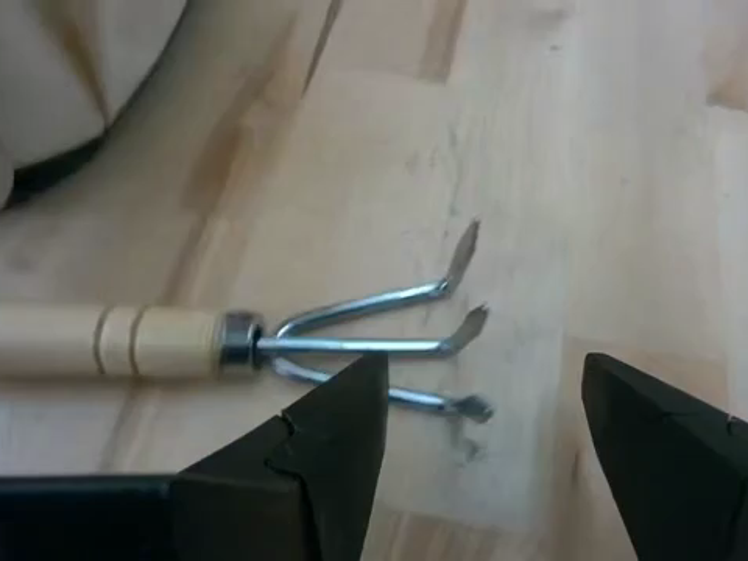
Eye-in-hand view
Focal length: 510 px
Query: How far should the hand move laterally to line up with the fork at (251, 335)? Use cm.
Result: Left 5.4 centimetres.
Query: Quick one: in the hand's frame, is the fork at (251, 335) up or down from the tool line, and how far? Use cm.
Result: Up 0.5 centimetres.
Query: Work out how far the fork at (251, 335) is from the camera's viewpoint. Use cm.
Result: Roughly 11.5 centimetres.
